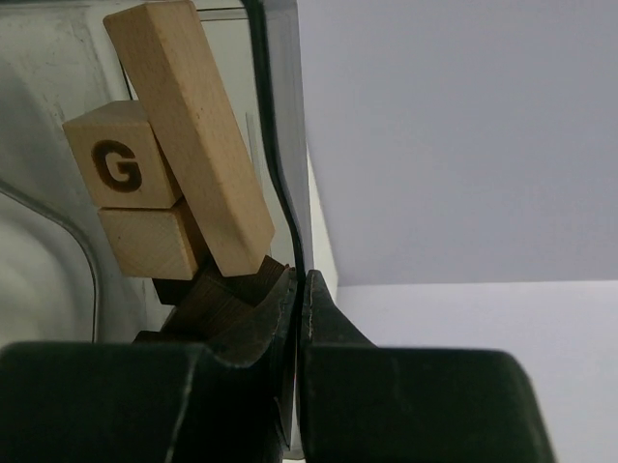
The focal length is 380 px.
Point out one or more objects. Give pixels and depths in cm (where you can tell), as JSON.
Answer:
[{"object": "plain tan cube", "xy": [150, 243]}, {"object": "dark brown block", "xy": [218, 295], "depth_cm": 15.3}, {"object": "long tan block", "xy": [192, 135], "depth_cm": 11.7}, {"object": "grey translucent bin", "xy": [279, 135]}]

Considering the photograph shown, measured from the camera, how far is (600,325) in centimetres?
66.2

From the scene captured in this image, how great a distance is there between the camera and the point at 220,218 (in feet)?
0.437

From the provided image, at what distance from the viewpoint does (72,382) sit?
0.032 meters

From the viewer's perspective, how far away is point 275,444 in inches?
2.92

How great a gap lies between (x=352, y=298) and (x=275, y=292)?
72.9cm

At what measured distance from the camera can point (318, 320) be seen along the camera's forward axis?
92 millimetres

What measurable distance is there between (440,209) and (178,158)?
0.596 meters

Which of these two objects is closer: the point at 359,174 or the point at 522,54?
the point at 522,54

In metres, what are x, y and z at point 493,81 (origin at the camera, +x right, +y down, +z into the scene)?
(0.244, -0.198, 0.493)

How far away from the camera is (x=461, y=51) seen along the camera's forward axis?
1.554 feet

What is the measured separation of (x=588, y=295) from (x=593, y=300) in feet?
0.038

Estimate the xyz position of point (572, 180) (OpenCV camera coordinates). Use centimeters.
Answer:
(40.7, -7.9, 57.4)

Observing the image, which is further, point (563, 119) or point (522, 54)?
point (563, 119)

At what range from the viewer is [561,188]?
0.587m

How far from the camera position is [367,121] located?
55.9 cm

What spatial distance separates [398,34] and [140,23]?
44.4cm

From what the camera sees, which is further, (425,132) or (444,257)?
(444,257)
